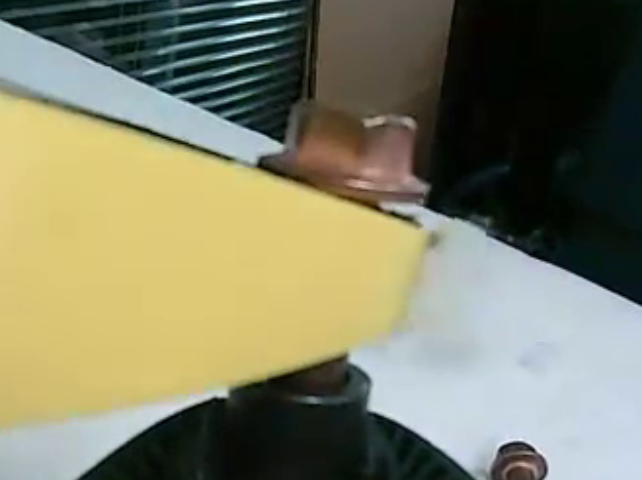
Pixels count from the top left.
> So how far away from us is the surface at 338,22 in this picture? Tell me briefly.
About 132.3 centimetres.
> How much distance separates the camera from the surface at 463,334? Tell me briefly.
Maybe 39.3 centimetres.
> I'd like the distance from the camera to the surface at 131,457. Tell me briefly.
I'd estimate 11.7 centimetres.
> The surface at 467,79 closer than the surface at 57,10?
no
